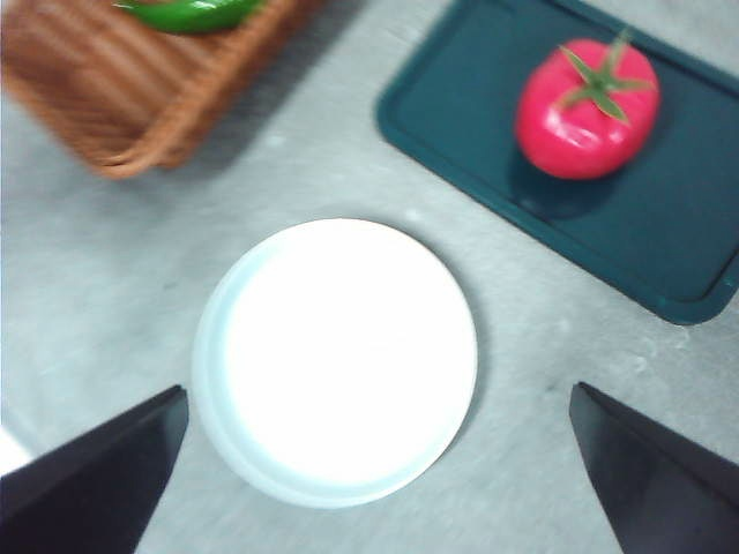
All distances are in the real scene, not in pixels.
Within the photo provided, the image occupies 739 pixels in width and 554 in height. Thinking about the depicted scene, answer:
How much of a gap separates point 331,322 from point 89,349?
187mm

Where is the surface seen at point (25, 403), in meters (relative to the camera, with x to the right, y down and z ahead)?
(-0.263, 0.095, 0.389)

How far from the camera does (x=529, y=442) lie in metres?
0.32

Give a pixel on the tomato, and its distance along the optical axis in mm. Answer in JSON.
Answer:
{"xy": [588, 110], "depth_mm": 292}

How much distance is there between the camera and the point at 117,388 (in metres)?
0.38

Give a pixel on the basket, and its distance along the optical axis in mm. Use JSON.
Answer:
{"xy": [128, 81], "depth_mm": 429}

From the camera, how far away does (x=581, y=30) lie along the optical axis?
376 millimetres

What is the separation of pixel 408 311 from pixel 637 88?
18.8 cm

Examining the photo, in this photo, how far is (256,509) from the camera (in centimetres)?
34.2

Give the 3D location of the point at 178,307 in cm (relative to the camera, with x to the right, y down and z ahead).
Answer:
(-14.8, 2.4, 38.5)

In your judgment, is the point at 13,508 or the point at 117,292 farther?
the point at 117,292

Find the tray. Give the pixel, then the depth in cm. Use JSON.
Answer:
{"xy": [681, 221], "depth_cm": 33.4}

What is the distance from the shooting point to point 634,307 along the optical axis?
33.0 centimetres

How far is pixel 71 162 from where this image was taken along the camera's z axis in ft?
1.42

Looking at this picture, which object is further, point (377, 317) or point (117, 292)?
point (117, 292)

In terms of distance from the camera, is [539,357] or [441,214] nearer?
[539,357]

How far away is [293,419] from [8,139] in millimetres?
353

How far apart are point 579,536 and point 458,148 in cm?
25.9

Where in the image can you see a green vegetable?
(191, 15)

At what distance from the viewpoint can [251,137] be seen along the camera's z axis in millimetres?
407

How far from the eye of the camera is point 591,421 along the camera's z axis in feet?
0.36
